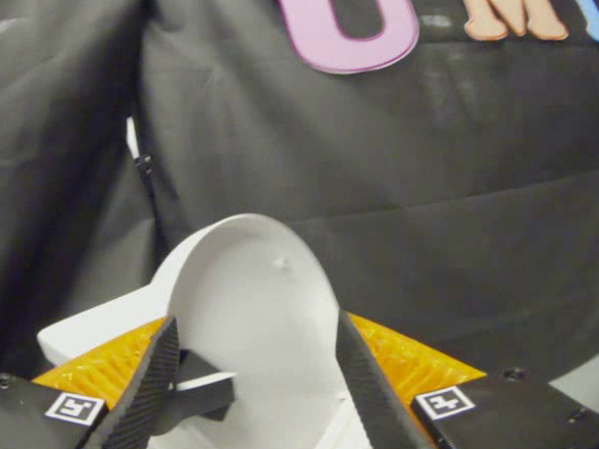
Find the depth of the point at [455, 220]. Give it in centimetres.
63.0 centimetres
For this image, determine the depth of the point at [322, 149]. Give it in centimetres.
62.8 centimetres
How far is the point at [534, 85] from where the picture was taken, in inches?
20.7 inches
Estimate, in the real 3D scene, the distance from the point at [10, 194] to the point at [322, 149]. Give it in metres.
0.543 metres
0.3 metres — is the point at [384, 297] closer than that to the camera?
nope
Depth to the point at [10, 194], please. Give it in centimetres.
32.1 centimetres
